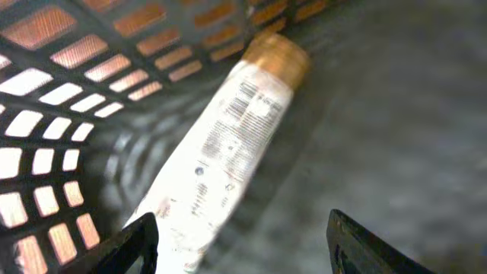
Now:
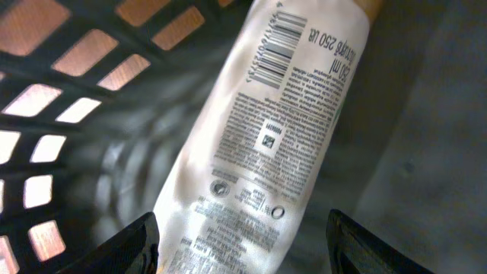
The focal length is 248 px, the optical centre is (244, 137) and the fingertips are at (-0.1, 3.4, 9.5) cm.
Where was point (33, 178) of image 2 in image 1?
[69, 150]
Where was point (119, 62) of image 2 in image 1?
[144, 85]
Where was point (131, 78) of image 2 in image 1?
[148, 94]
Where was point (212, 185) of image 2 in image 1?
[195, 169]
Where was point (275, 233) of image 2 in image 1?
[226, 199]
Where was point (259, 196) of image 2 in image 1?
[220, 177]
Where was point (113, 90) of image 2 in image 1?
[134, 99]
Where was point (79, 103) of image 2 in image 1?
[110, 105]
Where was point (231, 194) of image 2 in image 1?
[205, 174]
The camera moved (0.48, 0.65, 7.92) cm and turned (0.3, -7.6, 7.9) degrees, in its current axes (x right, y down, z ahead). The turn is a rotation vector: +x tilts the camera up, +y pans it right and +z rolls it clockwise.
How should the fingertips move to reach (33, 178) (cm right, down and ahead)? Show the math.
In image 1: (69, 150)
Lens distortion: small
Without the rotation = (69, 150) rotated by (-0.3, 7.6, -7.9) degrees = (117, 170)
Parallax in x = 117 - 33 = 84 px
Pixels from centre = 117 - 244 = -127 px
Depth = (focal length * move right - pixels from centre * move ahead) / parallax = (248 * 0.48 - (-127) * 7.92) / 84 = (119.04 - (-1005.84)) / 84 = 1124.88 / 84 = 13.4 cm
Right of the camera ≈ -11.6 cm
Down from the camera ≈ 2.3 cm
Offset = (right, down, depth) - fingertips = (-11.6, 2.3, 13.4) - (-0.1, 3.4, 9.5) = (-11.5, -1.1, 3.9) cm
Between the fingers? no
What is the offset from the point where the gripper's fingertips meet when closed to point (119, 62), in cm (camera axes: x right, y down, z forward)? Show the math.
In image 1: (144, 85)
Lens distortion: small
Without the rotation = (144, 85) rotated by (-0.3, 7.6, -7.9) degrees = (175, 100)
Parallax in x = 175 - 119 = 56 px
Pixels from centre = 175 - 244 = -69 px
Depth = (focal length * move right - pixels from centre * move ahead) / parallax = (248 * 0.48 - (-69) * 7.92) / 56 = (119.04 - (-546.48)) / 56 = 665.52 / 56 = 11.9 cm
Right of the camera = (x - centre x) * depth / focal length = (119 - 244) * 11.9 / 248 = -6.0 cm
Down from the camera = (y - centre y) * depth / focal length = (62 - 137) * 11.9 / 248 = -3.6 cm
Offset = (right, down, depth) - fingertips = (-6.0, -3.6, 11.9) - (-0.1, 3.4, 9.5) = (-5.9, -7.0, 2.4) cm
Between the fingers? no
